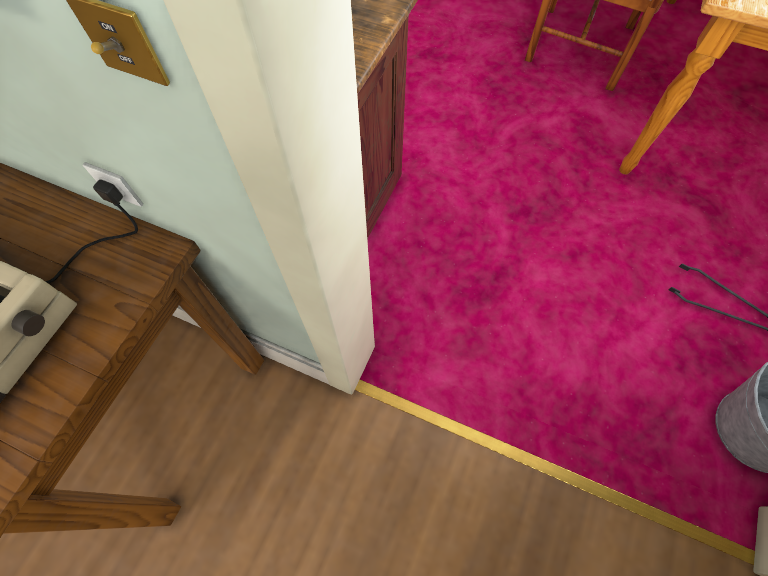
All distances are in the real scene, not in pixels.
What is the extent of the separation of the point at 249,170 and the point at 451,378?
3.885 feet

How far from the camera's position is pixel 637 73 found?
224.5cm

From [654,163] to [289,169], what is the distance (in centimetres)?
196.3

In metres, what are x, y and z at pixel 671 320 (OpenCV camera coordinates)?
(1.034, 0.117, 1.697)

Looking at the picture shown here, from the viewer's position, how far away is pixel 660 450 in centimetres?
150.4

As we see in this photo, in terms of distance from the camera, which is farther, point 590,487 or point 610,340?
point 610,340

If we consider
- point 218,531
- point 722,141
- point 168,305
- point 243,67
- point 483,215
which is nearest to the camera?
point 243,67

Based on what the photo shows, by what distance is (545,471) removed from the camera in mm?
1479

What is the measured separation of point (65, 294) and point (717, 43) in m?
1.854

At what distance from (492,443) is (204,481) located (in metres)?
0.916

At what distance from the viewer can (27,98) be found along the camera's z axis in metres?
0.725

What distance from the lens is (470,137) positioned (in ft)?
6.814

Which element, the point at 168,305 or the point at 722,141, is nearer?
the point at 168,305

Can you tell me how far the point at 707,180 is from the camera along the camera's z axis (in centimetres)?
196.8

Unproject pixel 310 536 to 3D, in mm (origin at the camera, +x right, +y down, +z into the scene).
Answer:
(-219, 741, 1407)

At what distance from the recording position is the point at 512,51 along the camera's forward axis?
231.6 centimetres

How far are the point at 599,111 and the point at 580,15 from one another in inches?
26.42

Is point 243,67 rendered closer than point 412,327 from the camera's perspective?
Yes

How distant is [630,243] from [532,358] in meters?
0.642

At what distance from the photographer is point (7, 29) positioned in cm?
58.3

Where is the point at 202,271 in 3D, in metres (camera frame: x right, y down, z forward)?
(-0.437, -0.040, 1.137)

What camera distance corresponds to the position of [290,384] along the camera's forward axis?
5.271 feet

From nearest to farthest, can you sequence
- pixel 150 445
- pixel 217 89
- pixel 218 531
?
pixel 217 89 → pixel 218 531 → pixel 150 445
